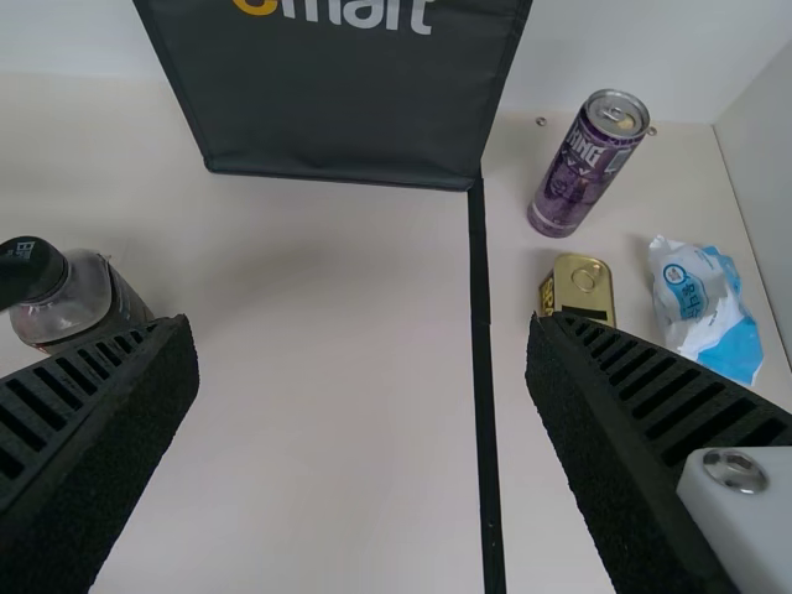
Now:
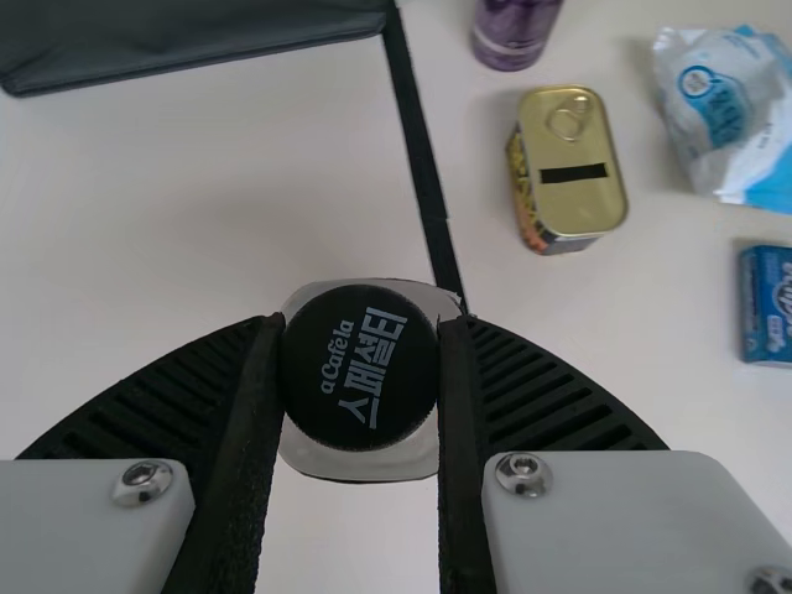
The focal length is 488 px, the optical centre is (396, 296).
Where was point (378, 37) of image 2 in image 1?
[465, 193]
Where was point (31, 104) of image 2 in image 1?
[220, 178]
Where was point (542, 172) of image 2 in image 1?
[563, 307]
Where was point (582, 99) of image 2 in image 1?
[597, 267]
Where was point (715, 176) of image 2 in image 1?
[680, 338]
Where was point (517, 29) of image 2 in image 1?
[562, 213]
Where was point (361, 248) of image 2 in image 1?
[426, 330]
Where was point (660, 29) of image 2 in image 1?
[656, 235]
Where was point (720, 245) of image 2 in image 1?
hidden
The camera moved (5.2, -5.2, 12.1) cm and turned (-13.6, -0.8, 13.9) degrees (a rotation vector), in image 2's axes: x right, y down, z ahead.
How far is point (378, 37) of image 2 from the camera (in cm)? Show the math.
Match in image 1: (465, 193)
Lens distortion: small
Without the rotation = (465, 193) rotated by (13.6, 0.8, -13.9) degrees = (434, 48)
Disparity in x = 434 − 378 = 56 px
Pixels from centre = 434 − 396 = 38 px
Depth = (focal length × move right − pixels from centre × move ahead) / disparity = (488 × 5.2 − 38 × 12.1) / 56 = (2537.6 − 459.8) / 56 = 2077.8 / 56 = 37.1 cm
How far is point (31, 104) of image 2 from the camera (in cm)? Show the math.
Match in image 1: (220, 178)
Lens distortion: small
Without the rotation = (220, 178) rotated by (13.6, 0.8, -13.9) degrees = (174, 98)
Disparity in x = 174 − 31 = 143 px
Pixels from centre = 174 − 396 = -222 px
Depth = (focal length × move right − pixels from centre × move ahead) / disparity = (488 × 5.2 − (-222) × 12.1) / 143 = (2537.6 − (-2686.2)) / 143 = 5223.8 / 143 = 36.5 cm
